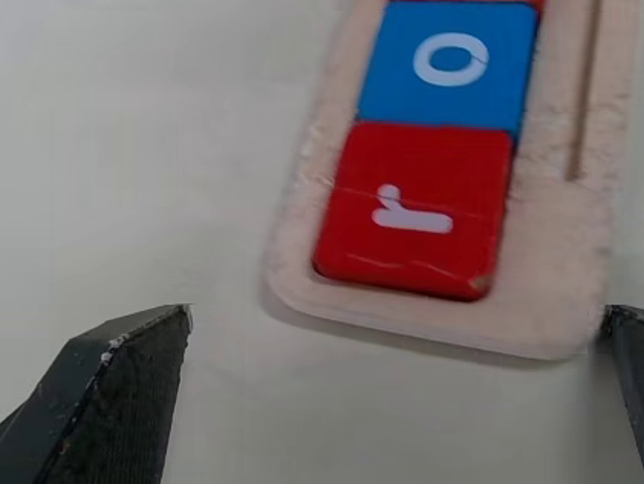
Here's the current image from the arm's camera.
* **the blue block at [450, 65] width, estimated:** 3 centimeters
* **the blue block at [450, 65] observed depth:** 11 centimeters
